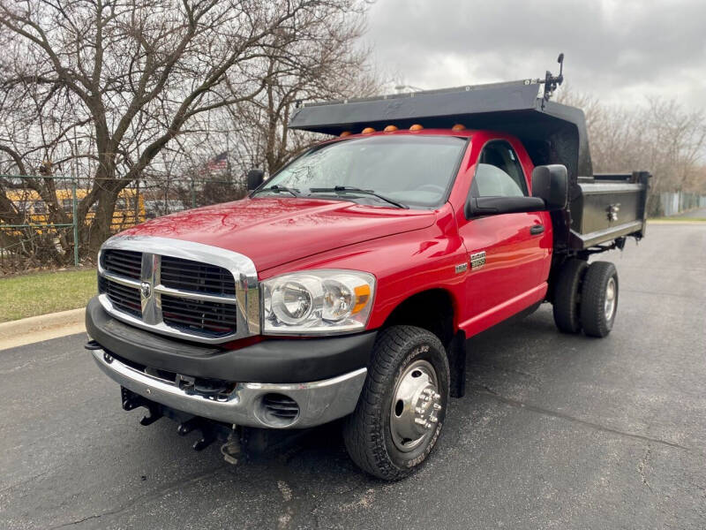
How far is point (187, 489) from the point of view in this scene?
273cm

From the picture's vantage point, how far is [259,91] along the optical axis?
13.1m

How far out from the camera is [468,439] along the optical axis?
330 cm

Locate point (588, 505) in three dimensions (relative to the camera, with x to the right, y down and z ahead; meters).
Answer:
(1.16, 1.18, 2.63)

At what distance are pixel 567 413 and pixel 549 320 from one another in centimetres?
280

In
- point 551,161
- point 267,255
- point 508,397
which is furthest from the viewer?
point 551,161

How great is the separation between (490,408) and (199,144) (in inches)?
418

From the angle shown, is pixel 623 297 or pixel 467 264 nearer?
pixel 467 264

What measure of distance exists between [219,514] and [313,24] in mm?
12510

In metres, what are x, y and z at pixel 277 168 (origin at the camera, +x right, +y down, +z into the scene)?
(-1.99, -2.55, 14.09)

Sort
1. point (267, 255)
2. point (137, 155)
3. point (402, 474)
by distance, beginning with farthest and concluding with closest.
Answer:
point (137, 155) > point (402, 474) > point (267, 255)

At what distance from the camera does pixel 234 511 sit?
255 cm

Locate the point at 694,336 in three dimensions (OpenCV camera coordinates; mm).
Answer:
(3573, 753, 5602)

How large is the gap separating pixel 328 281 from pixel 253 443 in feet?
2.75

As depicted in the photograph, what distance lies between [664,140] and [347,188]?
60.4 meters

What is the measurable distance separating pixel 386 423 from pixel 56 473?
183 cm

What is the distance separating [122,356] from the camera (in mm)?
2676

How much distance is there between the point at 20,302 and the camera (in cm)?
655

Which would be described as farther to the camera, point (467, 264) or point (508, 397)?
point (508, 397)

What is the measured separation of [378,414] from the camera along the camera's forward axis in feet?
8.46

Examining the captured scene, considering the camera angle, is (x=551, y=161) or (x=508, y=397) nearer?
(x=508, y=397)

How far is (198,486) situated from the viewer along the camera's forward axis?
2758 millimetres

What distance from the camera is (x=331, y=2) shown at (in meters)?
12.9
